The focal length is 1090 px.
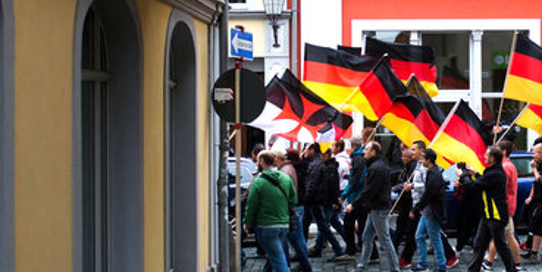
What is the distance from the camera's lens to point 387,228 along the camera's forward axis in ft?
48.7

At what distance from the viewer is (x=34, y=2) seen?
6782mm

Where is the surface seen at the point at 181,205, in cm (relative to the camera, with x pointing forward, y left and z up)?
(1161, 93, -72)

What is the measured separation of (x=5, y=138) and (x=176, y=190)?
5.39 m

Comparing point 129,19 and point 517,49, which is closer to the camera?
point 129,19

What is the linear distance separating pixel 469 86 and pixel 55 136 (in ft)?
64.7

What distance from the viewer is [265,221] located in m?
12.6

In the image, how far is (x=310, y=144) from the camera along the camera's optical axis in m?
16.8

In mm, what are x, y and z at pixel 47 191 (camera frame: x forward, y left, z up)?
(7104, 1402, -351)

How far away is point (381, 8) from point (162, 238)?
16.7 m

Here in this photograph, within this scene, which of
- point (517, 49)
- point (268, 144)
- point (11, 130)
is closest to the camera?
point (11, 130)

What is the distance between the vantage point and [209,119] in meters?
12.4

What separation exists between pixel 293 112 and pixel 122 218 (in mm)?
7908

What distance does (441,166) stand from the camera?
1654 cm

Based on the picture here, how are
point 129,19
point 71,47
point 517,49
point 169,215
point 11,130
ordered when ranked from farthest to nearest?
point 517,49
point 169,215
point 129,19
point 71,47
point 11,130

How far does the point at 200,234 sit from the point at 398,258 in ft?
17.9

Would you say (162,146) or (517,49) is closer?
(162,146)

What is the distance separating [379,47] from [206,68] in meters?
6.71

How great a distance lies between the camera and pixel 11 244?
6.39 meters

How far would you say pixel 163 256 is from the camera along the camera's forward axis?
1027 cm

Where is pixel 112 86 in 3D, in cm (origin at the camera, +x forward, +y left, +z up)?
(935, 132, 42)

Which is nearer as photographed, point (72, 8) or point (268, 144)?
point (72, 8)

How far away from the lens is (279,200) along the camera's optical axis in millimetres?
12618
